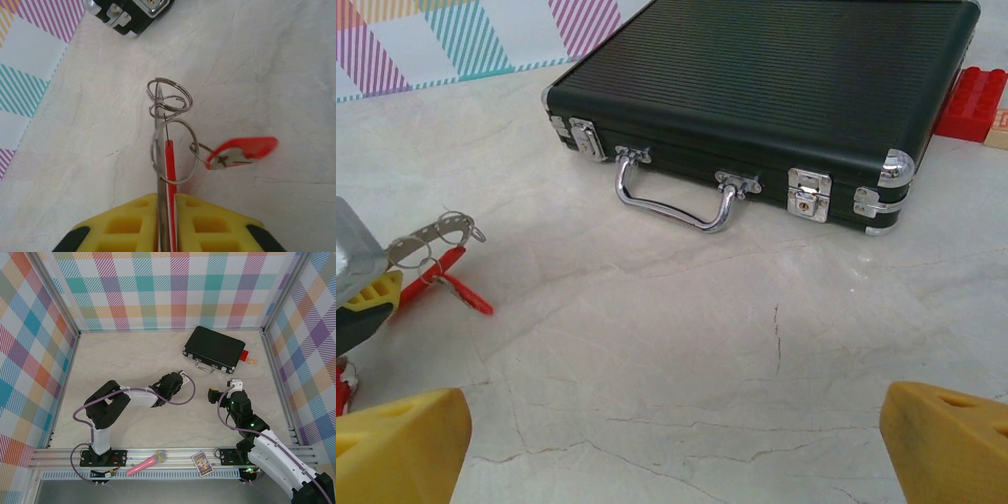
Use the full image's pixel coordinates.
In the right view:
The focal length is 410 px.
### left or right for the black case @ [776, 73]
right

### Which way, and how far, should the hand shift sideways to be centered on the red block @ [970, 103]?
right 8.8 inches

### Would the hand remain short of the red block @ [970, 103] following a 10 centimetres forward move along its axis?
yes

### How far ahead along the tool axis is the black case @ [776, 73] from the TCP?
about 10.2 inches

